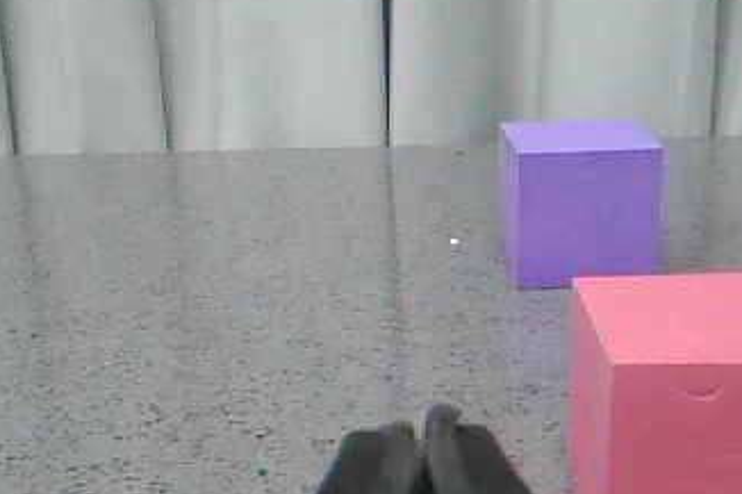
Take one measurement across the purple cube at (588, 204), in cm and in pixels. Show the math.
Real size: about 6.4 cm
Opposite edges: (504, 204), (658, 204)
Size in pixels = 658 - 504 = 154 px
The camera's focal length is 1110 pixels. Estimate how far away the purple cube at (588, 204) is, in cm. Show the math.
Depth = focal length * real size / size in pixels = 1110 * 6.4 / 154 = 46.1 cm
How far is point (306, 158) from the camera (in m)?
0.69
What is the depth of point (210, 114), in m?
0.72
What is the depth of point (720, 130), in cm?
73.2
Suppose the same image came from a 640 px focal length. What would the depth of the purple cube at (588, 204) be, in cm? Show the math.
Depth = focal length * real size / size in pixels = 640 * 6.4 / 154 = 26.6 cm
